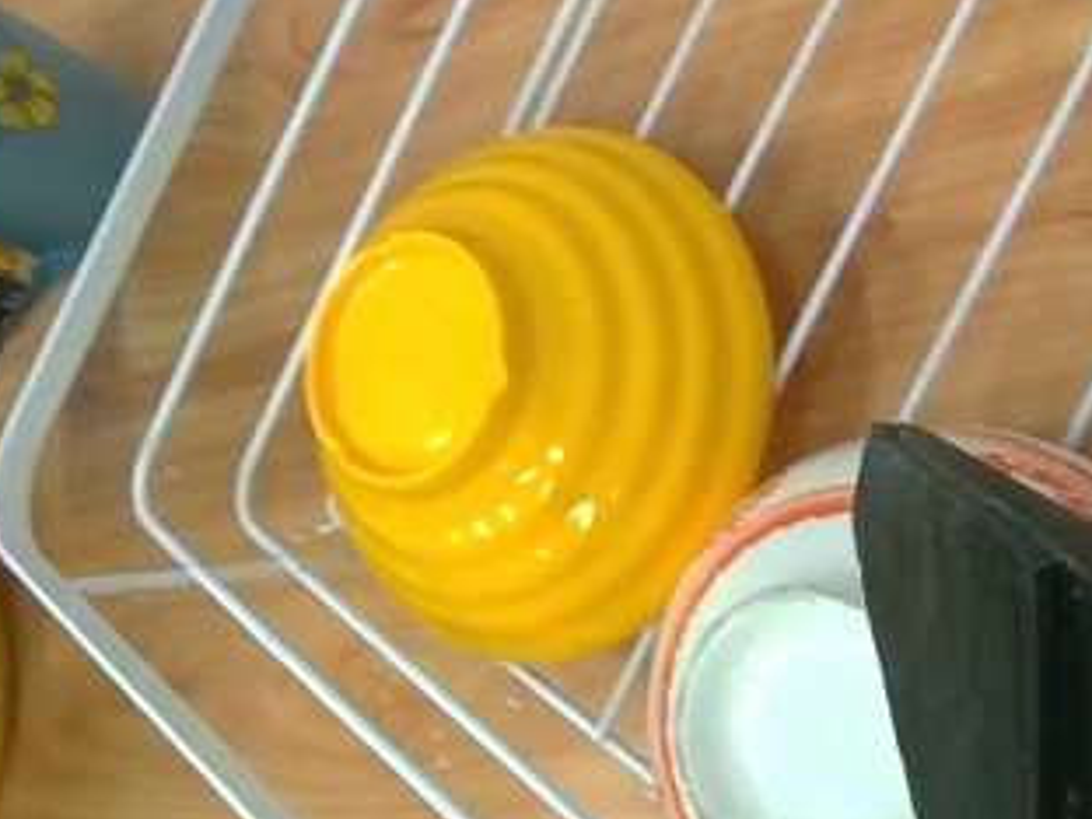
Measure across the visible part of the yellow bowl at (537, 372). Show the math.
Actual span: about 11.1 cm
Edge pixels: (380, 572), (716, 202)
Span in the image = sqrt((716 - 380)^2 + (572 - 202)^2) = 500 px
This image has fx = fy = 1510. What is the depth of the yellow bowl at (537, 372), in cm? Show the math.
Distance = focal length * actual span / span in the image = 1510 * 11.1 / 500 = 33.5 cm
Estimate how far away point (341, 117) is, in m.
0.460
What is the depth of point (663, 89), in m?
0.387
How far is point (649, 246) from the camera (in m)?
0.320
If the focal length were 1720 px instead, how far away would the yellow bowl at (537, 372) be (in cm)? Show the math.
Distance = focal length * actual span / span in the image = 1720 * 11.1 / 500 = 38.2 cm
